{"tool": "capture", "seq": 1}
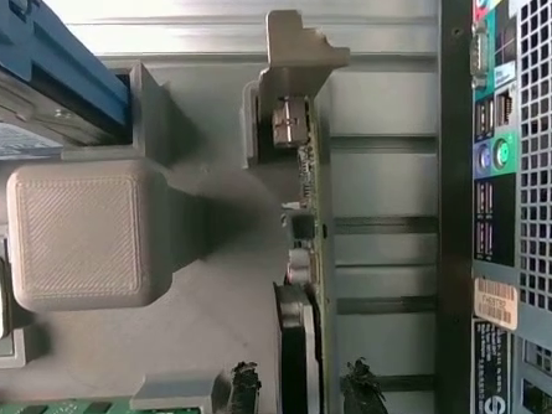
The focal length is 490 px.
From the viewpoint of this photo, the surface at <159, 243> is 98 mm away.
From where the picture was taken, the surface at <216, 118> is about 238 mm away.
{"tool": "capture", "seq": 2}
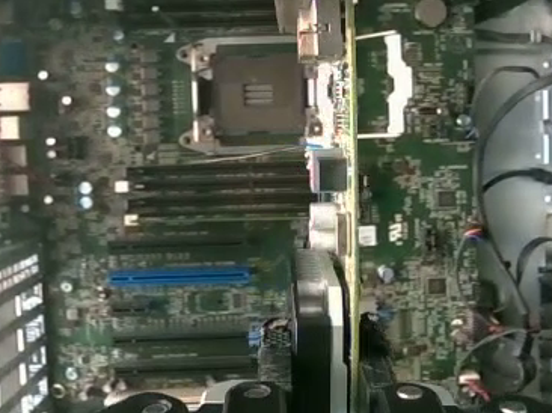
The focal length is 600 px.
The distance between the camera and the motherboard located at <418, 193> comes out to 391 mm.
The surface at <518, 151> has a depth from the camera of 398 mm.
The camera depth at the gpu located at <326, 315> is 136 mm.
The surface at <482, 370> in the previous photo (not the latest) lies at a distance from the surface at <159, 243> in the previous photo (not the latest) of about 186 mm.
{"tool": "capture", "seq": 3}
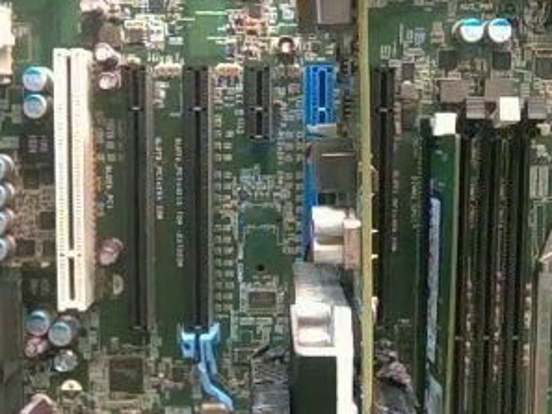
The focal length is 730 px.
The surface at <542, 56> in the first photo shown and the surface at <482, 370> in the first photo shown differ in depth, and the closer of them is the surface at <542, 56> in the first photo shown.
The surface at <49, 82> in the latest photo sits 243 mm from the camera.
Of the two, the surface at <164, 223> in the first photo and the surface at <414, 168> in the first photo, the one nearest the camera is the surface at <164, 223> in the first photo.
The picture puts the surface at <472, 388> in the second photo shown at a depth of 395 mm.
